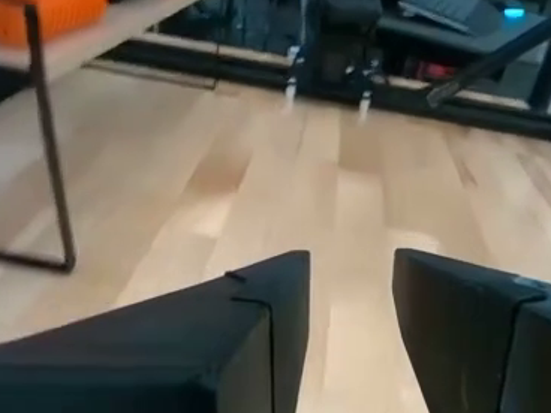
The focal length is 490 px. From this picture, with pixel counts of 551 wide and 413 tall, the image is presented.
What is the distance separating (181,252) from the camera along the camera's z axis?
380 millimetres

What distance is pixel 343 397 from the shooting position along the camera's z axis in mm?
287

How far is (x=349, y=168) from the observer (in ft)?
1.765

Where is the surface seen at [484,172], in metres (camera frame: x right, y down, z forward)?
(0.254, -0.041, 0.572)

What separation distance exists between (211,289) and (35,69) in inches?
9.38

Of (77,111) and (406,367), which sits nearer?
(406,367)

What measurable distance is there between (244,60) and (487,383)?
728mm

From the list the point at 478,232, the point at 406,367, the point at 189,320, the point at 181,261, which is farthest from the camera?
the point at 478,232

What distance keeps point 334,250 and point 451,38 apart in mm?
679

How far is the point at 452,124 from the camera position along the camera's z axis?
696 millimetres

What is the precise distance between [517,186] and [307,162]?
25.0cm

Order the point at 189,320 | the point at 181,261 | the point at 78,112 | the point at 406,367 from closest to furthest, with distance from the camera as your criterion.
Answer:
the point at 189,320
the point at 406,367
the point at 181,261
the point at 78,112

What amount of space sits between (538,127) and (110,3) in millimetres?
594

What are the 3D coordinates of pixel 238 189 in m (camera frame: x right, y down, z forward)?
(-0.034, -0.017, 0.470)

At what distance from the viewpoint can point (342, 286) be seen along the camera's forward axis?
14.56 inches

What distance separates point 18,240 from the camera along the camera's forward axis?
36.9 cm

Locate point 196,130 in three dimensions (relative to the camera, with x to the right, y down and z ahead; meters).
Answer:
(-0.090, -0.088, 0.566)

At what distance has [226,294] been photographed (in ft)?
0.221

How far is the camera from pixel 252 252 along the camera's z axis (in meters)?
0.392

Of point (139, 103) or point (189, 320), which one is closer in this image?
point (189, 320)

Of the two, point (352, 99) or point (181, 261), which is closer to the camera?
point (181, 261)

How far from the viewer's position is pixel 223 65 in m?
0.725

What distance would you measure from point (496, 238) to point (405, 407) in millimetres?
233
